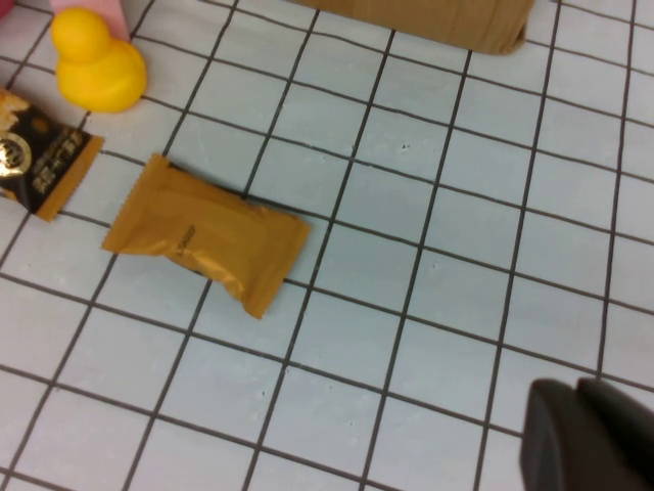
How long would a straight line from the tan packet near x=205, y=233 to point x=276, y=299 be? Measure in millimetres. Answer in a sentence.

My estimate is 47 mm.

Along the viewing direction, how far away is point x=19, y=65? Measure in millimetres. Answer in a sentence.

The depth is 352 mm.

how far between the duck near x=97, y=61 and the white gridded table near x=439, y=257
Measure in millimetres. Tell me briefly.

roughly 204 mm

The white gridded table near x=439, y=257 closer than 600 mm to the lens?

Yep.

